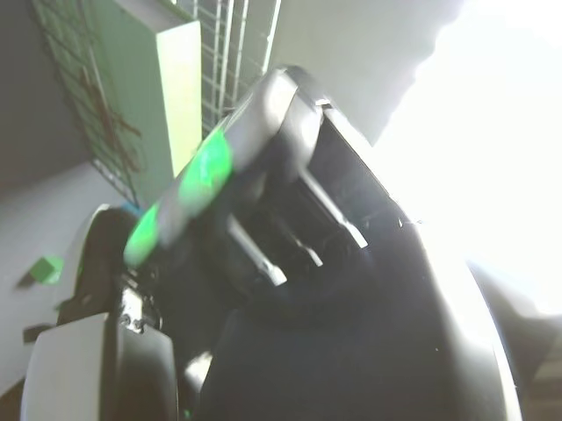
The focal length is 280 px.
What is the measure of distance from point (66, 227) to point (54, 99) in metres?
0.181

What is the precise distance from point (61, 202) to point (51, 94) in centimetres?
13.8

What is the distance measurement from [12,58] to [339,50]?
308 millimetres

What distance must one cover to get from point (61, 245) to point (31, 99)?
8.45 inches

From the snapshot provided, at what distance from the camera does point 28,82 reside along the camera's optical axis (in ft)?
0.741

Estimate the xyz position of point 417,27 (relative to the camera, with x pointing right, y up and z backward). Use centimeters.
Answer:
(12.6, 20.1, -29.8)

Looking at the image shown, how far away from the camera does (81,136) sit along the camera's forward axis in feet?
0.960

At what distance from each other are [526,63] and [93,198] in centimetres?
52.0

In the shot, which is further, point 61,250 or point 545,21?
point 61,250

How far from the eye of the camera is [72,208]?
13.74 inches

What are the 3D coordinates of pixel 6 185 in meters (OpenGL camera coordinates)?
(-0.280, 0.032, -0.267)

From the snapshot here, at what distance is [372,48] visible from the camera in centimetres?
32.5

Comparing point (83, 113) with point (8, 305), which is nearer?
point (83, 113)

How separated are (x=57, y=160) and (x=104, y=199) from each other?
9.6 centimetres

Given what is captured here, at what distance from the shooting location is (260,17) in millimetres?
348

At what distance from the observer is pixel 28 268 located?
1.171 ft

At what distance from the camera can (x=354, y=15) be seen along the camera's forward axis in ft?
1.028

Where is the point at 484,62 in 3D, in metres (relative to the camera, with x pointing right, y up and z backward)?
(0.196, 0.164, -0.296)

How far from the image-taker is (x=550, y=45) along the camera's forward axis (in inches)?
10.65

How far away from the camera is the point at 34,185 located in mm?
289
